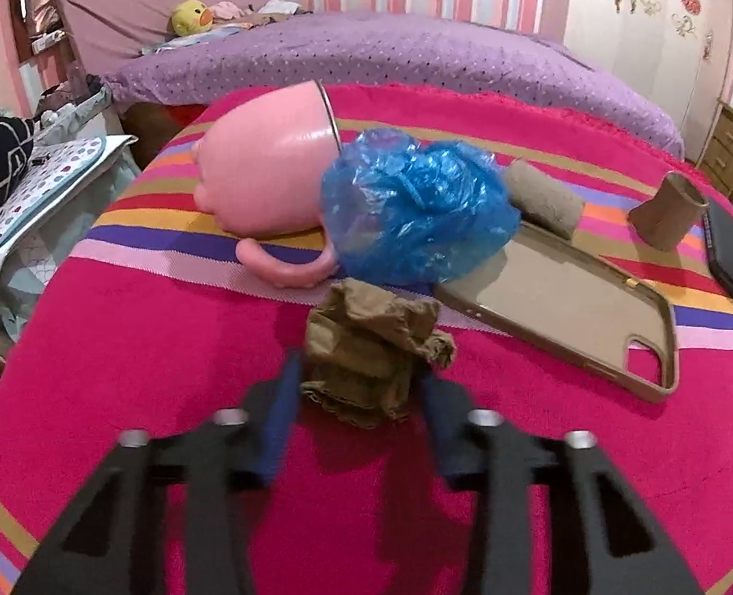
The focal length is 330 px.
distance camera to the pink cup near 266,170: 12.9cm.
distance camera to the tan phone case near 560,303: 15.0cm.
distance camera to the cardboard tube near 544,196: 16.8cm.
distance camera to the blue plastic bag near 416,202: 11.4cm.
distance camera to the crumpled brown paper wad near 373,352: 11.0cm.
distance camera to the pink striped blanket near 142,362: 12.2cm.
